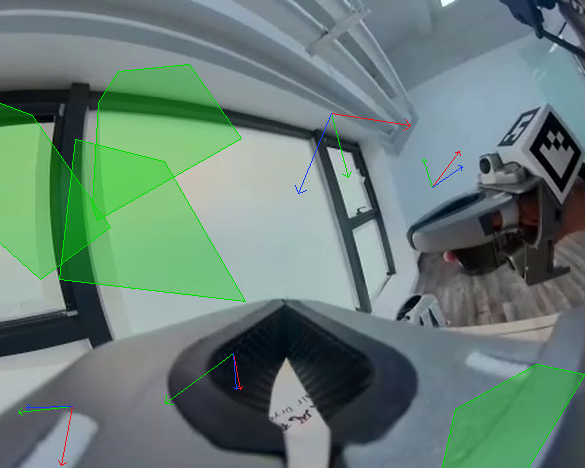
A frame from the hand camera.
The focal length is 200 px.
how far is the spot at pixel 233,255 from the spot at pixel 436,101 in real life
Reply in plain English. The Euclidean distance from the spot at pixel 436,101 to the spot at pixel 233,255 measures 10.8ft.
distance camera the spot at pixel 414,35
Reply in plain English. From the lens, the spot at pixel 414,35 is about 6.2ft away.
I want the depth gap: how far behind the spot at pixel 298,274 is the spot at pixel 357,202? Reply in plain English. The spot at pixel 357,202 sits deeper in the scene than the spot at pixel 298,274, by 2.4ft.
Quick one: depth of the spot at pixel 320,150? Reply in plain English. The spot at pixel 320,150 is at a depth of 5.3ft.
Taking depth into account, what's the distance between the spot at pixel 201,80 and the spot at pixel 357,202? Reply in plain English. The straight-line distance between the spot at pixel 201,80 and the spot at pixel 357,202 is 5.8ft.
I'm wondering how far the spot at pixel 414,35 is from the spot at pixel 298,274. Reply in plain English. Straight-line distance, the spot at pixel 298,274 to the spot at pixel 414,35: 12.0ft.
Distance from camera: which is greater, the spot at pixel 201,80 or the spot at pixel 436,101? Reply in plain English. Of the spot at pixel 201,80 and the spot at pixel 436,101, the camera is farther from the spot at pixel 436,101.
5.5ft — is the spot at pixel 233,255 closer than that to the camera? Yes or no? Yes.
